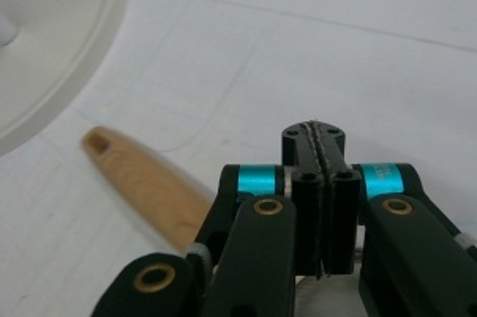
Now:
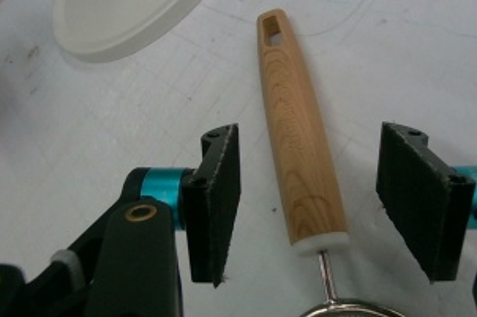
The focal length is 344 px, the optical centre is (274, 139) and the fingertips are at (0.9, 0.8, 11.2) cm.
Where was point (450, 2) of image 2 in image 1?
[281, 126]
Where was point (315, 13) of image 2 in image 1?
[169, 127]
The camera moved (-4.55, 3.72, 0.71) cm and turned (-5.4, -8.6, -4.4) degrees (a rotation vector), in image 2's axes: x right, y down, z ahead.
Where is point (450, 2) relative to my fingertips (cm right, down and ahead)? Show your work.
In image 1: (281, 126)
Lens distortion: small
With the camera's turn undone = (281, 126) rotated by (5.4, 8.6, 4.4) degrees = (336, 95)
Shift in x = 336 - 450 = -114 px
Pixels from centre = 336 - 274 = 62 px
Depth = (focal length * move right - pixels from centre * move ahead) / shift = (344 * (-4.55) - 62 * 0.71) / (-114) = (-1565.2 - 44.02) / (-114) = -1609.22 / (-114) = 14.1 cm
Right of the camera = (x - centre x) * depth / focal length = (450 - 274) * 14.1 / 344 = 7.2 cm
Down from the camera = (y - centre y) * depth / focal length = (2 - 139) * 14.1 / 344 = -5.6 cm
From the fingertips = (right, down, depth) - fingertips = (7.2, -5.6, 14.1) - (0.9, 0.8, 11.2) = (6.3, -6.4, 2.9) cm
Between the fingers? no
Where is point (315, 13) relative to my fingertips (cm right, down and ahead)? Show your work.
In image 1: (169, 127)
Lens distortion: small
With the camera's turn undone = (169, 127) rotated by (5.4, 8.6, 4.4) degrees = (225, 89)
Shift in x = 225 - 315 = -90 px
Pixels from centre = 225 - 274 = -49 px
Depth = (focal length * move right - pixels from centre * move ahead) / shift = (344 * (-4.55) - (-49) * 0.71) / (-90) = (-1565.2 - (-34.79)) / (-90) = -1530.41 / (-90) = 17.0 cm
Right of the camera = (x - centre x) * depth / focal length = (315 - 274) * 17.0 / 344 = 2.0 cm
Down from the camera = (y - centre y) * depth / focal length = (13 - 139) * 17.0 / 344 = -6.2 cm
From the fingertips = (right, down, depth) - fingertips = (2.0, -6.2, 17.0) - (0.9, 0.8, 11.2) = (1.1, -7.0, 5.8) cm
Between the fingers? no
